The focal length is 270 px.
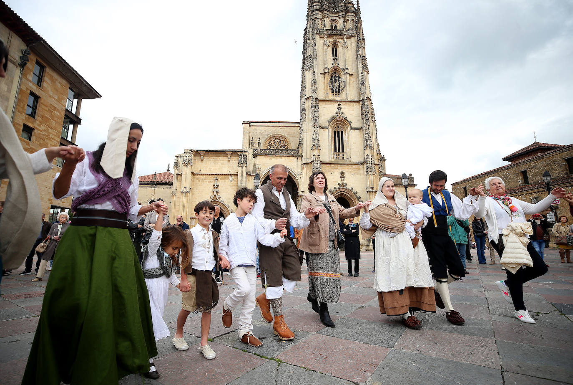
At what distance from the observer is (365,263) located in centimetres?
1245

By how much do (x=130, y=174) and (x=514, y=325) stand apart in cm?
439

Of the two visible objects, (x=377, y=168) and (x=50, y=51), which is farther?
(x=377, y=168)

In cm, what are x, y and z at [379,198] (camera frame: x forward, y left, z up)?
(376, -130, -8)

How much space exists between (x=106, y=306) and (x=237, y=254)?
1.29 meters

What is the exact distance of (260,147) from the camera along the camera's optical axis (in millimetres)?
29016

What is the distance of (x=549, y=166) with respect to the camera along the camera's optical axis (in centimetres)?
2227

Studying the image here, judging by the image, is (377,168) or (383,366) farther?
(377,168)

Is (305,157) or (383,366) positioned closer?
(383,366)

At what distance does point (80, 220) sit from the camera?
1.80 metres

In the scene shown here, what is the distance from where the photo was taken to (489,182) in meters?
4.14

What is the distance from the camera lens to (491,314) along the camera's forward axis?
366 cm

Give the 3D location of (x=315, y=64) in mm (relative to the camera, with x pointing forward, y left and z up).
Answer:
(26078, -2755, 12366)

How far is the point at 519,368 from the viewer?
6.94 ft

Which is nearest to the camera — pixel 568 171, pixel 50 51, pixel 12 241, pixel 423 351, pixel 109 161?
pixel 12 241

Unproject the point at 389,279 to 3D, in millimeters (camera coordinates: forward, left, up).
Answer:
(3348, -1272, -1076)

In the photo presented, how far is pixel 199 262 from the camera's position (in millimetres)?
2773

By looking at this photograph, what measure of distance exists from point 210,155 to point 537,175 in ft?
93.9

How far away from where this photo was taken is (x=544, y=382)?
74.4 inches

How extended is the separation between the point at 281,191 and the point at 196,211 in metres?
1.07

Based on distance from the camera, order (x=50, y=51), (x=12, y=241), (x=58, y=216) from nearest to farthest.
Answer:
(x=12, y=241) → (x=58, y=216) → (x=50, y=51)

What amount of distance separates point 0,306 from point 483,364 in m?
6.50

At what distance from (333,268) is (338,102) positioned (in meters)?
25.0
